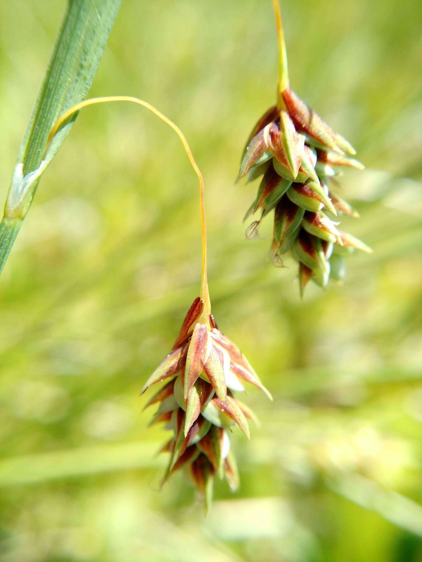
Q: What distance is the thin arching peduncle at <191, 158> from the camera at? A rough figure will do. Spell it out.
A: four centimetres
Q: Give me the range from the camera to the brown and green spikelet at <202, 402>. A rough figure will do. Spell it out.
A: four centimetres
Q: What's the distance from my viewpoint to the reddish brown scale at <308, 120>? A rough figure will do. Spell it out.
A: four centimetres
